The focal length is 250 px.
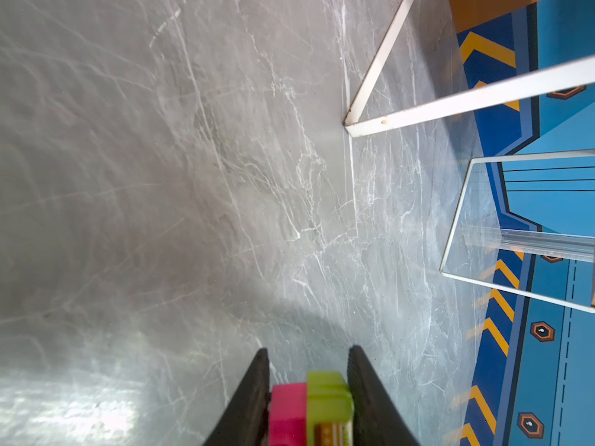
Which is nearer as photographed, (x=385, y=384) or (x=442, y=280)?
(x=385, y=384)

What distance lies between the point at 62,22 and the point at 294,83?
0.354 feet

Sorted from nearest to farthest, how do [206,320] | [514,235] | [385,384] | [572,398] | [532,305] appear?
[206,320], [385,384], [572,398], [532,305], [514,235]

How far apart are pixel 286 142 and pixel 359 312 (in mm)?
159

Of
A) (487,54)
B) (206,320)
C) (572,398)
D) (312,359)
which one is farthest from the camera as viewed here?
(572,398)

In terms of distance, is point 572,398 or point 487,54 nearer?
point 487,54

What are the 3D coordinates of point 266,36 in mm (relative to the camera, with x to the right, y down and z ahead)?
(-18, -101, 144)

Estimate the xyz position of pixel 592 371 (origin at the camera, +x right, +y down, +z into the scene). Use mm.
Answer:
(635, 298, 511)

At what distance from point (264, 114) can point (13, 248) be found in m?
0.118

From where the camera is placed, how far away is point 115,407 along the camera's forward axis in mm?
115

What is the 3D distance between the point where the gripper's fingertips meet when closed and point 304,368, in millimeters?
110

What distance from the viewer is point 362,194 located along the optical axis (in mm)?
220

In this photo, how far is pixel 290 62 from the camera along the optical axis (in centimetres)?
15.7

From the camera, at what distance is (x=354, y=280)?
0.734ft

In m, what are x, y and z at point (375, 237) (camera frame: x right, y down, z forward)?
(0.076, 0.013, 0.240)

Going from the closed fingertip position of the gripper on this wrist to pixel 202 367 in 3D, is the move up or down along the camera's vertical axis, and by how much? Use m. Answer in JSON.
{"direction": "down", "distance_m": 0.024}

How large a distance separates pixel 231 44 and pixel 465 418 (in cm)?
84.4

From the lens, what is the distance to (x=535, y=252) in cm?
65.5

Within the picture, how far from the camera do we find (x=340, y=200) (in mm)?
200

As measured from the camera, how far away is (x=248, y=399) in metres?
0.069

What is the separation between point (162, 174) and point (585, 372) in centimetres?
85.6

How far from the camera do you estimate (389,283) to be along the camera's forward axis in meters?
0.266

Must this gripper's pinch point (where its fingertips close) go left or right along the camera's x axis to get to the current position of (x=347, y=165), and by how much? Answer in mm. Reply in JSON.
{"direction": "right", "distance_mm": 38}

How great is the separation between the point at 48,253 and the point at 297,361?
15.3 centimetres

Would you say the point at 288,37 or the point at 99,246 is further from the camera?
the point at 288,37

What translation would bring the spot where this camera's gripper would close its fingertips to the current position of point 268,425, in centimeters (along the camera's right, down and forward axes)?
(-1.2, 0.8, -1.8)

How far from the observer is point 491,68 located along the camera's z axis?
1.263ft
